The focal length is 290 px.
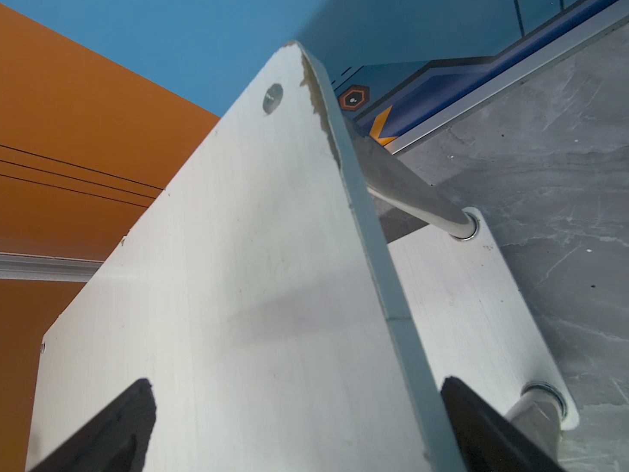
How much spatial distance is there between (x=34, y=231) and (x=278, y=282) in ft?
2.29

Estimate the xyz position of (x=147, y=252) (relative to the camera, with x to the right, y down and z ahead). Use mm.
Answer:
(-118, 10, 196)

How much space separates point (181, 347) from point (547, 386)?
330 mm

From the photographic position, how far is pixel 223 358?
0.411 feet

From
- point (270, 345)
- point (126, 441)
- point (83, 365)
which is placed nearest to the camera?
point (126, 441)

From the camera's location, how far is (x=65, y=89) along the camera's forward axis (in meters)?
0.30

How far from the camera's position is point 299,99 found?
11.5 centimetres

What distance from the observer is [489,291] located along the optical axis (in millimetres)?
325

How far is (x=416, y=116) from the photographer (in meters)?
0.46

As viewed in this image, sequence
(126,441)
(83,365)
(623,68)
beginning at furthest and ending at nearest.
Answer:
(623,68) → (83,365) → (126,441)

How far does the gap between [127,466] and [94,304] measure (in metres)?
0.22

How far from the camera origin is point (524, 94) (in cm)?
37.0

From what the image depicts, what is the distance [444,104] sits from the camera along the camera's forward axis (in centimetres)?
44.7

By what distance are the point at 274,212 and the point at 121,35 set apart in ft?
0.93

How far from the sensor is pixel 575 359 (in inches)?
12.19

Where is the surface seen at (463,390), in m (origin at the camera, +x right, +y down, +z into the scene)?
(0.043, 0.042, 0.088)

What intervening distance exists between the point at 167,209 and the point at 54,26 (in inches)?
8.75

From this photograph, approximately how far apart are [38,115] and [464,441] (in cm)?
47.9

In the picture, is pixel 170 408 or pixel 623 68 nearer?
pixel 170 408

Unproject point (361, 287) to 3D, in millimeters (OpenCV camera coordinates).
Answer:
(13, 13, 84)

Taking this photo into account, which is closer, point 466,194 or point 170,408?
point 170,408

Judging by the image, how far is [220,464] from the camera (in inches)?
4.64

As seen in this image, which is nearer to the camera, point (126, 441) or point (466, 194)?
point (126, 441)
